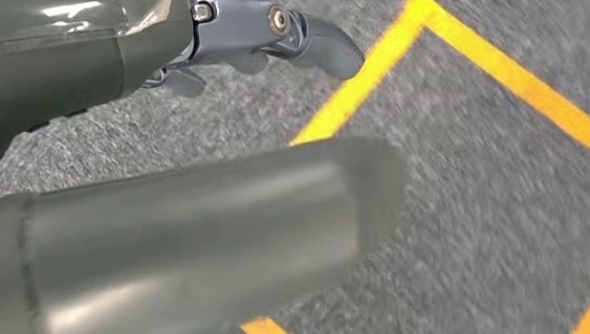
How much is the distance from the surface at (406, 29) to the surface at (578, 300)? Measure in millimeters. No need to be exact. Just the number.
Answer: 403
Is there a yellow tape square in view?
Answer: yep
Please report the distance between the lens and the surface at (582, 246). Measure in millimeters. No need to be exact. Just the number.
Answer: 549
